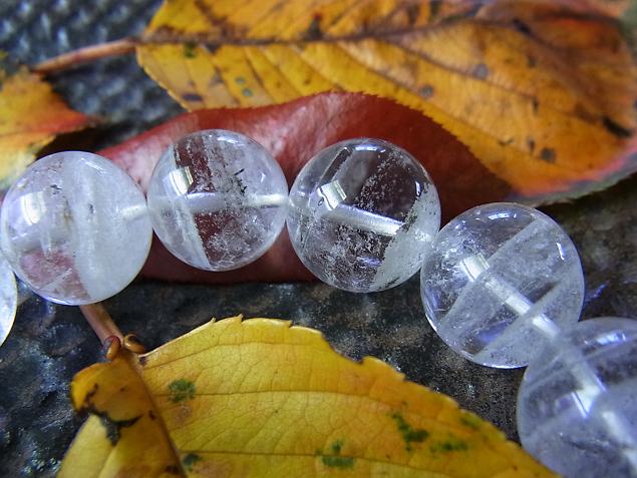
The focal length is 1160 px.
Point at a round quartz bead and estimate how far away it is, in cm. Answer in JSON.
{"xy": [501, 284], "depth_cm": 7.2}
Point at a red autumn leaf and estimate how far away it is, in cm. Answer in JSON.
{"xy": [297, 150], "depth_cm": 8.0}
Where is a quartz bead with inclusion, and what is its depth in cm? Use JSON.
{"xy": [362, 214], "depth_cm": 7.3}
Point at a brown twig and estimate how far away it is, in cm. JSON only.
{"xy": [86, 55], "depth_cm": 9.1}
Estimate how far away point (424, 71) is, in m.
0.085
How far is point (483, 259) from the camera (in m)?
0.073
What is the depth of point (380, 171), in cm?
7.4
